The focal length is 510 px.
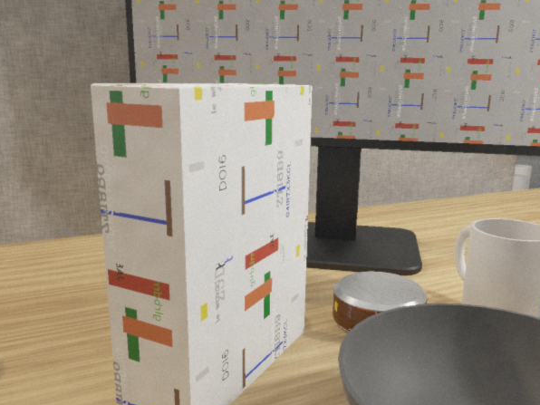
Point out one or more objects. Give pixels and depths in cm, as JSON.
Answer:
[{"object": "bowl", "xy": [496, 401], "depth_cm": 34.3}, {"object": "box", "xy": [200, 240], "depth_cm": 29.4}, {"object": "monitor", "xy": [380, 55], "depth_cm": 60.9}, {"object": "mug", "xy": [506, 265], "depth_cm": 43.1}]

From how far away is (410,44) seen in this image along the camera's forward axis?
59.9 cm

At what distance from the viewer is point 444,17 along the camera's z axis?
58.5cm

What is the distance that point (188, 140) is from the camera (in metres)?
0.27

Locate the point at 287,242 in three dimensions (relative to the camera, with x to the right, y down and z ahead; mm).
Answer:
(14, 31, 397)

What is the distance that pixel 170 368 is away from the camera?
307mm

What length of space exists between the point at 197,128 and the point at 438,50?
1.371ft

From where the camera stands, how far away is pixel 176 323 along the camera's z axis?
297 mm

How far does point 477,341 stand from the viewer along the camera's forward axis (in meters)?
0.37

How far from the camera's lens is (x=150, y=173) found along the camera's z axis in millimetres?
282

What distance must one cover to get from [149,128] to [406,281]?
30.2 cm

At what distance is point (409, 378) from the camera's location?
1.157ft

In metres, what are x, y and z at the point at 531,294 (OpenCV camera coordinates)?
(0.227, 0.080, 0.433)
